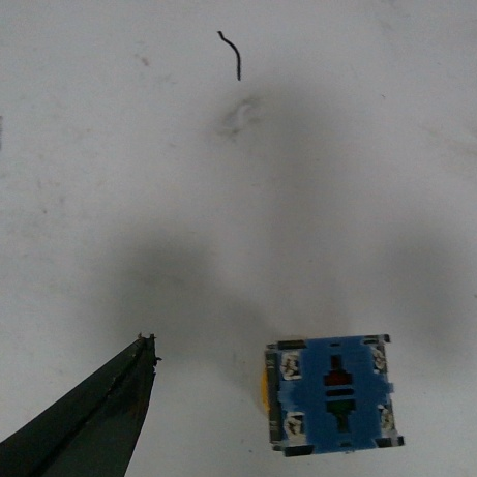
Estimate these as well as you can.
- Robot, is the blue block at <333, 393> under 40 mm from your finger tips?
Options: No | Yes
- Yes
